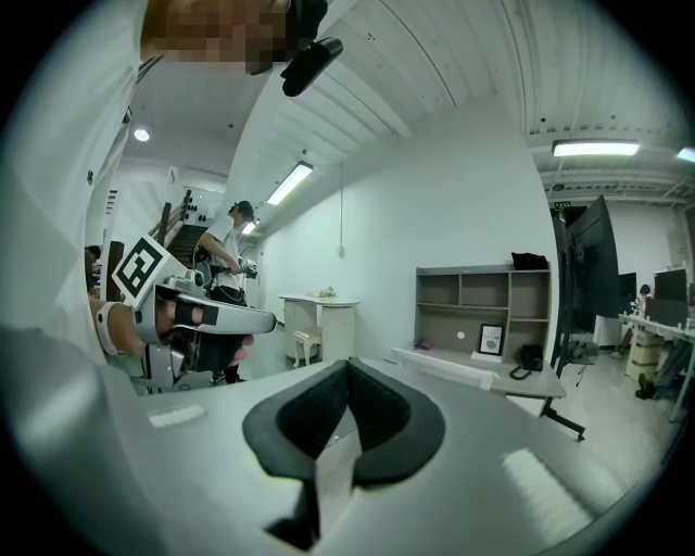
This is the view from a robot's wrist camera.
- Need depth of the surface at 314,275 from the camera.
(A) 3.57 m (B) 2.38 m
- (B)
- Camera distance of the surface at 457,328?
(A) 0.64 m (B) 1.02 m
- (B)
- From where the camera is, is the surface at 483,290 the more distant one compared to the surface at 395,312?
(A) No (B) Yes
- (A)
